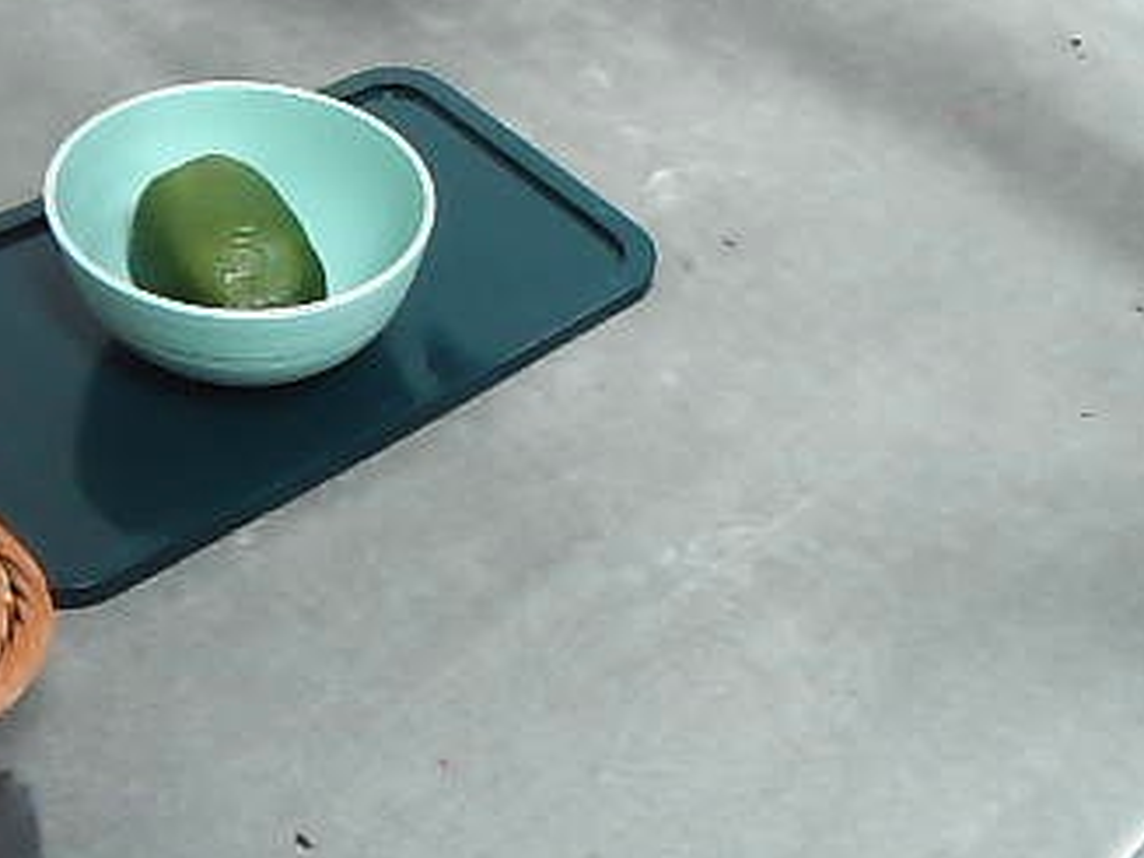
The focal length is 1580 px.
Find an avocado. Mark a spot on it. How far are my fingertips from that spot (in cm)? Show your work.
Where the fingertips would meet: at (643, 807), depth ≈ 12.3 cm
Avocado: at (225, 236), depth ≈ 51.4 cm
Forward = object depth − fingertip depth = 51.4 − 12.3 = 39.1 cm
Right of the fingertips ≈ -13.2 cm
Down from the fingertips ≈ -9.1 cm
Straight-line distance = √(forward² + right² + down²) = √(39.1² + (-13.2)² + (-9.1)²) = 42.3 cm
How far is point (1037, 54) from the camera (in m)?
0.769
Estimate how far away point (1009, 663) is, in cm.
49.9
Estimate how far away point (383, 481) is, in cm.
51.7
